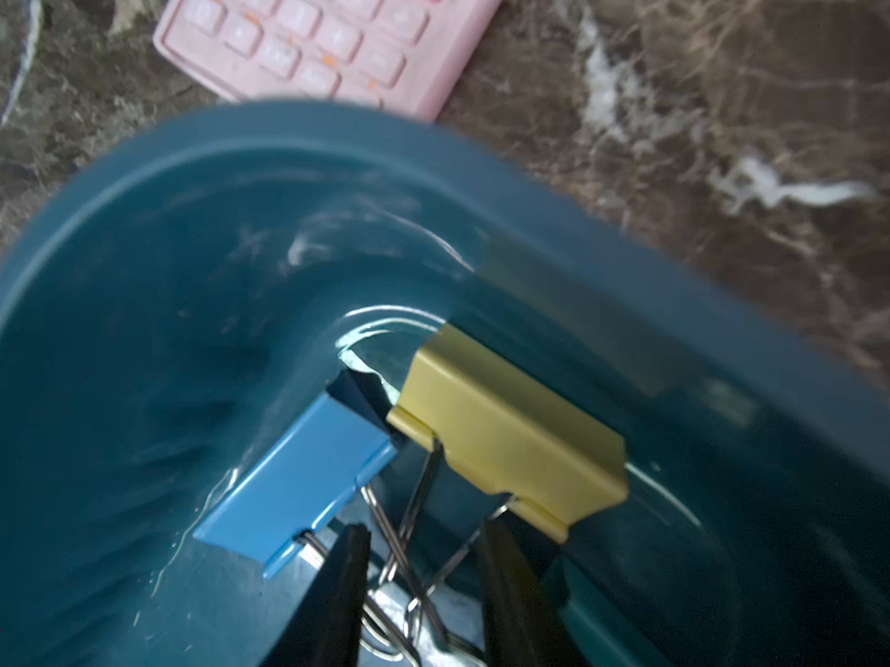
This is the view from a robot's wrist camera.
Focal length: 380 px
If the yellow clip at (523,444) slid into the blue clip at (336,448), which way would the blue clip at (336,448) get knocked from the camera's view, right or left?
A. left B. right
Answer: A
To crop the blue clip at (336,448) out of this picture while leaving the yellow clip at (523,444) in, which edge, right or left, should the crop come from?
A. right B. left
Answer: B
